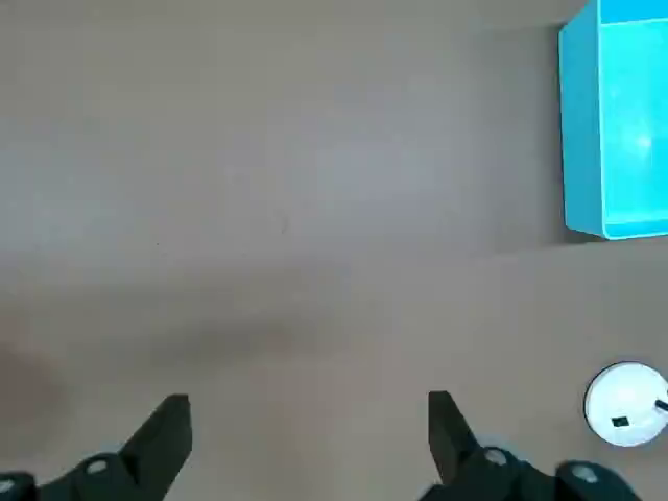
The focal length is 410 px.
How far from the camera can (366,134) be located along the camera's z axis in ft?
1.92

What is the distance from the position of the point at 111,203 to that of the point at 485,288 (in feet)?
1.87

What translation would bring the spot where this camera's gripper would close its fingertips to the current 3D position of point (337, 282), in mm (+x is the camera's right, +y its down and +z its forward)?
(12, -10, 450)

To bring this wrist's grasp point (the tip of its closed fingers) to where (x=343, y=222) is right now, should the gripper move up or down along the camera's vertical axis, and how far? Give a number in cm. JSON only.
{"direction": "up", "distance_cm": 9.8}

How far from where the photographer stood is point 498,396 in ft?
2.05

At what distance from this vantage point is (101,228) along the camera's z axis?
59.2 centimetres

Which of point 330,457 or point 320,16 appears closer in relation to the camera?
point 320,16

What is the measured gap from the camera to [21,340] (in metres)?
0.60

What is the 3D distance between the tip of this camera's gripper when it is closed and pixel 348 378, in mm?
485

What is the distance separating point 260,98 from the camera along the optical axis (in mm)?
579

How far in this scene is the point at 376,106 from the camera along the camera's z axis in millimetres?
583

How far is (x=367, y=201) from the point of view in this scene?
1.954ft

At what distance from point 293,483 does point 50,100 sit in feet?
2.23

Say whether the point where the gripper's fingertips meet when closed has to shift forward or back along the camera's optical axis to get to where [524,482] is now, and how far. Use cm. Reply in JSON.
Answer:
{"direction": "back", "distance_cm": 6.5}

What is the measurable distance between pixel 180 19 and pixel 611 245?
71.4 cm

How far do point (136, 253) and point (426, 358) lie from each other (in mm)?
464

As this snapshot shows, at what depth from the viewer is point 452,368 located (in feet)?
2.03

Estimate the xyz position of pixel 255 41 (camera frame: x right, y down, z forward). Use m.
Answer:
(-0.114, -0.301, 0.572)

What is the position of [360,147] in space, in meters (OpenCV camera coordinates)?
(0.037, -0.152, 0.588)

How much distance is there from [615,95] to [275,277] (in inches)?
22.04

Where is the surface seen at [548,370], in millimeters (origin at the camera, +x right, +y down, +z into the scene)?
(330, 182, 622)

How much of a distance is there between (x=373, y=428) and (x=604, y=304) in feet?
1.33

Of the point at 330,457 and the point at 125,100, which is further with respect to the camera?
the point at 330,457

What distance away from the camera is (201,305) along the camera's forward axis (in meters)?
0.61
